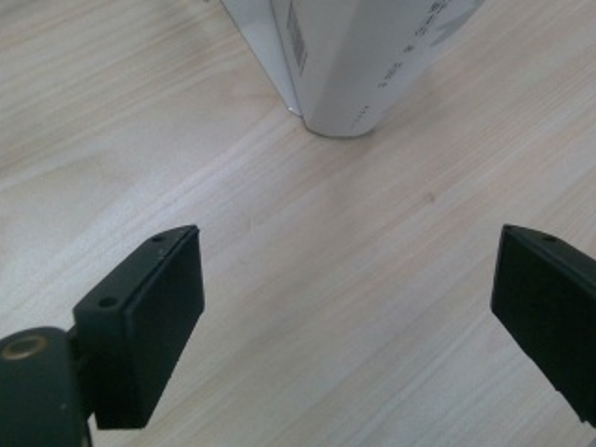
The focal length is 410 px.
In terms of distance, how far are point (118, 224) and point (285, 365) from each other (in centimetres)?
9.9

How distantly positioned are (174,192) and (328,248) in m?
0.077

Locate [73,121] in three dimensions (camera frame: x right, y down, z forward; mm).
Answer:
(-102, -46, 186)

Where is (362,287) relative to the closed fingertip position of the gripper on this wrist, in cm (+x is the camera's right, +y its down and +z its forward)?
(1.9, 2.4, 8.3)

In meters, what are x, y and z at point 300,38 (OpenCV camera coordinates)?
(0.001, -0.079, 0.171)

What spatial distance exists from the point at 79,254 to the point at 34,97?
0.074 meters

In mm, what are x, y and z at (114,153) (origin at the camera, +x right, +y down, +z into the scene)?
(-84, -32, 187)

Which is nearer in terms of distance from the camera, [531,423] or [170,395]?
[170,395]

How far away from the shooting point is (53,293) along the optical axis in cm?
17.5

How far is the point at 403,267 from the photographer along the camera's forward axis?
0.201 meters

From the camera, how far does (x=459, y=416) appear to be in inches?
7.68

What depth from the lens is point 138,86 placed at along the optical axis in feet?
0.633

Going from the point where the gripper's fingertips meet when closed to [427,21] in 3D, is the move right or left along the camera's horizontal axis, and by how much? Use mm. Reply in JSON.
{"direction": "right", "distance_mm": 24}

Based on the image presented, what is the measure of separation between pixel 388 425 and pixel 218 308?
0.319 feet

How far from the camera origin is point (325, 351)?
0.189 meters

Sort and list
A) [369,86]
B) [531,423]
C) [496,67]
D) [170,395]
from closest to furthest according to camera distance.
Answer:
[369,86] → [170,395] → [531,423] → [496,67]

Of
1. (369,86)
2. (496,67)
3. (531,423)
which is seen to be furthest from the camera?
(496,67)

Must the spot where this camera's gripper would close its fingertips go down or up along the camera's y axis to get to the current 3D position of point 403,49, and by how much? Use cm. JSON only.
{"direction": "up", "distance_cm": 6.3}

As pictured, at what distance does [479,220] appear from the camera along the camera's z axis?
0.694 feet

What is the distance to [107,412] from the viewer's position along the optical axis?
2.70 inches

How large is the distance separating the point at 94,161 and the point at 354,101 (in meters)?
0.119

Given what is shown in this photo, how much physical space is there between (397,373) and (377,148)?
0.113 m

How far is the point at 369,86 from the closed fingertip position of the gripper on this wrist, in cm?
7.1

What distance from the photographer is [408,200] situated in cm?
20.7

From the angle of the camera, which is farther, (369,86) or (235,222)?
(235,222)

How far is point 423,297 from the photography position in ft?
0.659

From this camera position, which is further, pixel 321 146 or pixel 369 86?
pixel 321 146
